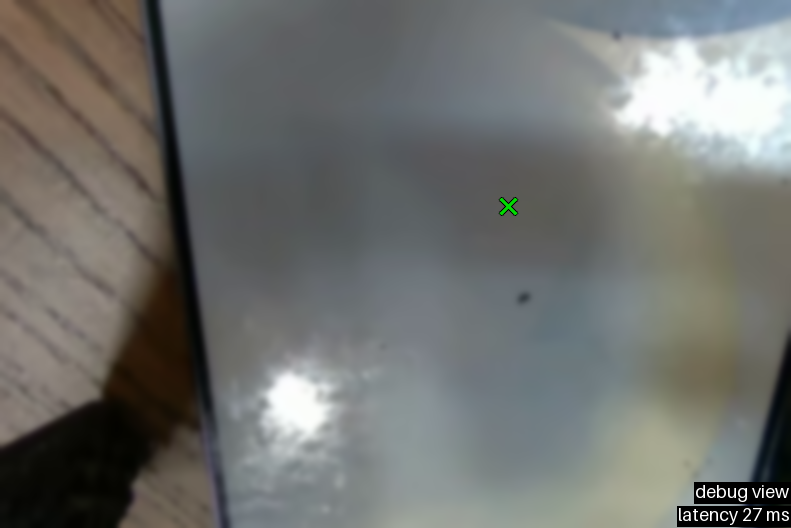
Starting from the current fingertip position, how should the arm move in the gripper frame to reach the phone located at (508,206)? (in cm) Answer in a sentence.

To touch the phone located at (508,206), the robot must shift its gripper 0.8cm to the right, 3.7cm up and 0.1cm forward.

